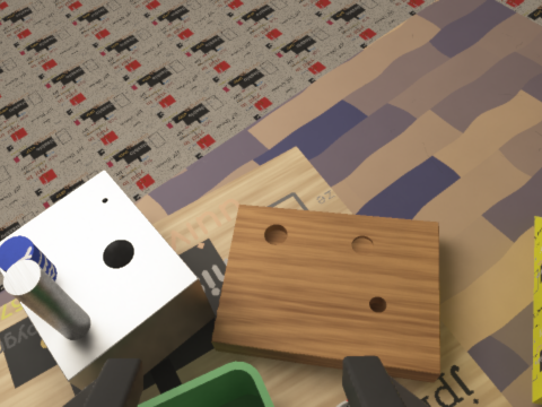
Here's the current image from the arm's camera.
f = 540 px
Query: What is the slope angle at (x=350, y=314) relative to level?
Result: 0°
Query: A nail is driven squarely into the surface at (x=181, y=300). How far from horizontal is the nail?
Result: 1°
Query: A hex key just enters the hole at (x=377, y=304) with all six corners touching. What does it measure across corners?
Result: 1 centimetre
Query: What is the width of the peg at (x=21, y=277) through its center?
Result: 2 centimetres
